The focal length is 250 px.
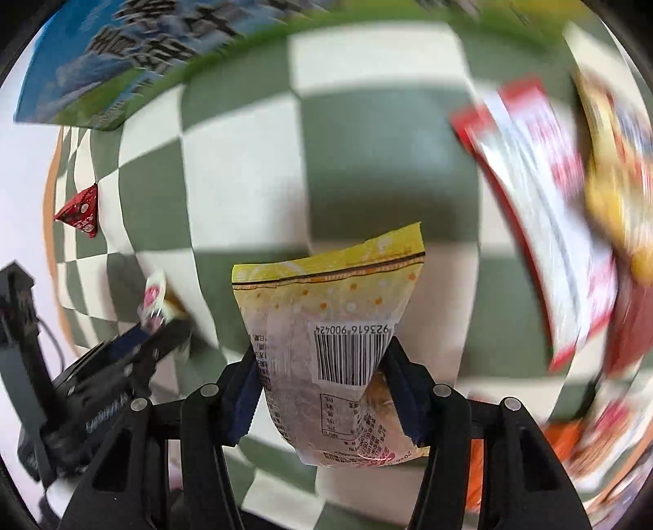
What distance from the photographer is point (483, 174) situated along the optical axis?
8.3 centimetres

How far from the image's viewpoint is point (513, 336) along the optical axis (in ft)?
0.315

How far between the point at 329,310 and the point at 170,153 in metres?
0.144

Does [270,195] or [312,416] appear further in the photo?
[270,195]

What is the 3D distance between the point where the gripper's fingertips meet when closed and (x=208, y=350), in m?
0.097

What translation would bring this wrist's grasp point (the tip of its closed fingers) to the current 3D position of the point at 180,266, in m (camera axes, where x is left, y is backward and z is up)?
(0.099, -0.022, 0.044)

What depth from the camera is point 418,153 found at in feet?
0.294

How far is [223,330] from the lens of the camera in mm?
155

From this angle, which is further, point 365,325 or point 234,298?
point 234,298

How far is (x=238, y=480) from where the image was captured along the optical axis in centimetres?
21.2

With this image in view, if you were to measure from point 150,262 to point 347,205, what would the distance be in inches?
6.17

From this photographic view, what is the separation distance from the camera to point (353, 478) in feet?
0.509

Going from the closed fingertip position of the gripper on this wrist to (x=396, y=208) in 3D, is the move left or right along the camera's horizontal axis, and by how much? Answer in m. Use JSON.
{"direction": "right", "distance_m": 0.029}

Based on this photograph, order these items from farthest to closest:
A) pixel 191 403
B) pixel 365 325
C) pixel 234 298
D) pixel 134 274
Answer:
pixel 134 274 > pixel 234 298 > pixel 365 325 > pixel 191 403

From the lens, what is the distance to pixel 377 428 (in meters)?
0.095

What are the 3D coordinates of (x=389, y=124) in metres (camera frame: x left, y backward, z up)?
(-0.027, -0.089, 0.064)

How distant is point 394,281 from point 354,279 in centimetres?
1.4

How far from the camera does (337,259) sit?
0.089 m

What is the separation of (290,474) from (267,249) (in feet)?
0.683

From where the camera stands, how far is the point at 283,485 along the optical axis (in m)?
0.191

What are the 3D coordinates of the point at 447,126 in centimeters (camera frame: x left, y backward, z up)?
(-5.1, -8.2, 6.2)

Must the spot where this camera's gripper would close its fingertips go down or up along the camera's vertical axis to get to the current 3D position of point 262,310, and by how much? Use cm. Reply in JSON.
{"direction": "up", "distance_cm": 2.3}

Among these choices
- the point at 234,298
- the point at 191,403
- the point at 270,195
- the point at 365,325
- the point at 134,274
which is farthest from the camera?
the point at 134,274

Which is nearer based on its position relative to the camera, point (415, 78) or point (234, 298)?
point (415, 78)

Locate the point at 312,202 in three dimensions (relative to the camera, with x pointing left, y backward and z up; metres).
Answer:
(0.006, -0.110, 0.034)

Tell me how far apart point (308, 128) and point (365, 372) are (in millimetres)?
105

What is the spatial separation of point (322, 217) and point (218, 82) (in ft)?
0.346
